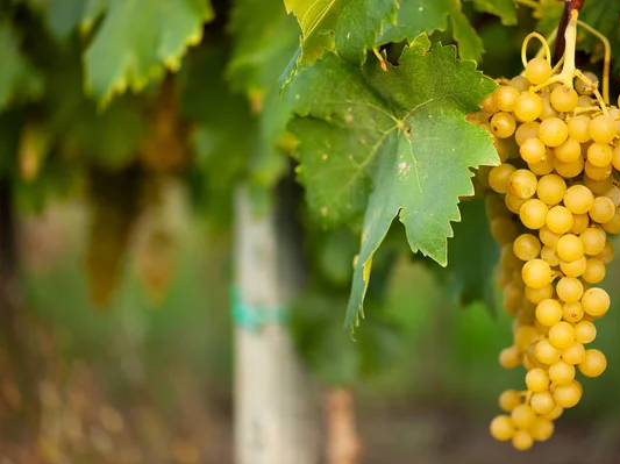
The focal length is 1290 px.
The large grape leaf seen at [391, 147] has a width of 10.9 centimeters.
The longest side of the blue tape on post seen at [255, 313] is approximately 6.5 centimeters.
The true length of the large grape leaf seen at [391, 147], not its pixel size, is 15.6 centimeters.
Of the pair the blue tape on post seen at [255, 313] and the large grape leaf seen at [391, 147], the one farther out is the blue tape on post.
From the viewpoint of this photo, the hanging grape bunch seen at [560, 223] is 63.6 centimeters away.
